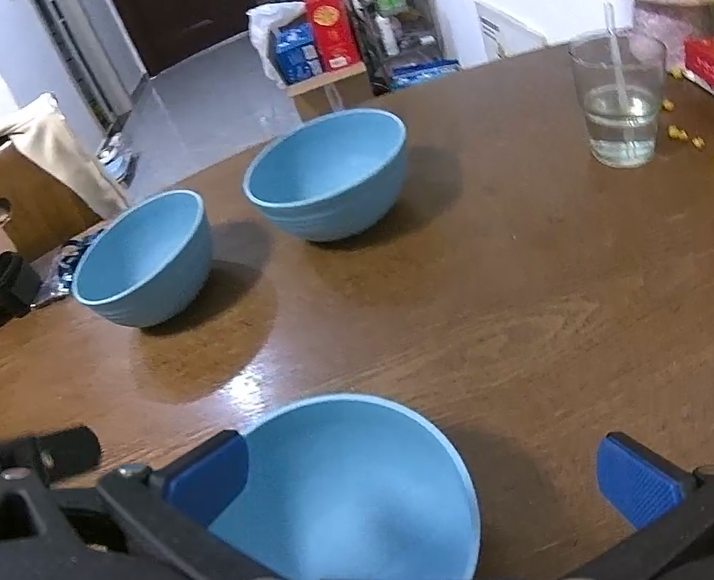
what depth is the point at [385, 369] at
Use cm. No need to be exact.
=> 37
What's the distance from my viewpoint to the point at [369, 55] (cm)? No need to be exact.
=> 192
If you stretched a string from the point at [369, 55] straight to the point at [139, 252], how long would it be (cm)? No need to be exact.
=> 165
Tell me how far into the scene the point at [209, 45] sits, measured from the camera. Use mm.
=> 4418
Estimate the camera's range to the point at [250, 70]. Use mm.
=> 3503
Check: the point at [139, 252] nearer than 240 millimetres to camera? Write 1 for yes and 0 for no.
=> 0
